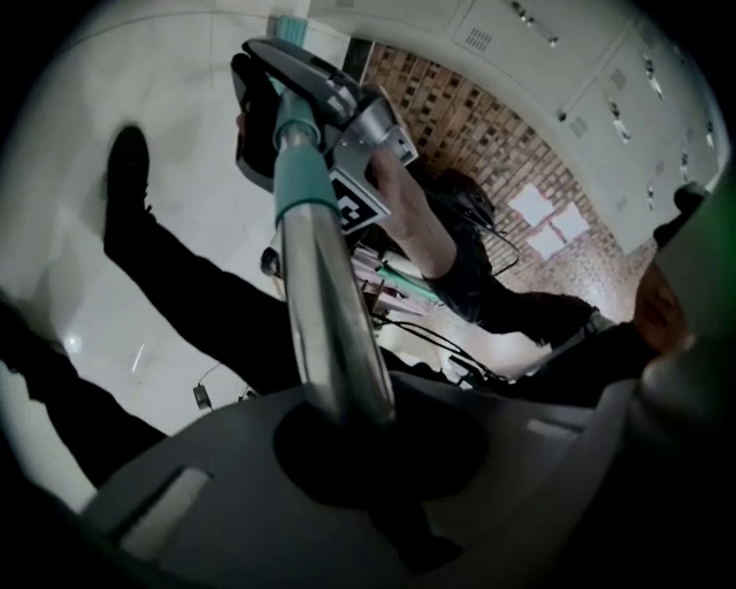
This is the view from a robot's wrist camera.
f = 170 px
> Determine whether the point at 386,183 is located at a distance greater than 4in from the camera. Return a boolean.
true
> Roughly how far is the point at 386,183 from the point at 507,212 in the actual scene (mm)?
1187
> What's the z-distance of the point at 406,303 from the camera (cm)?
146.1
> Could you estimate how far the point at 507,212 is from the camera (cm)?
86.1
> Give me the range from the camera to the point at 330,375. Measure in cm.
6.9
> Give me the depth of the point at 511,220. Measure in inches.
35.2
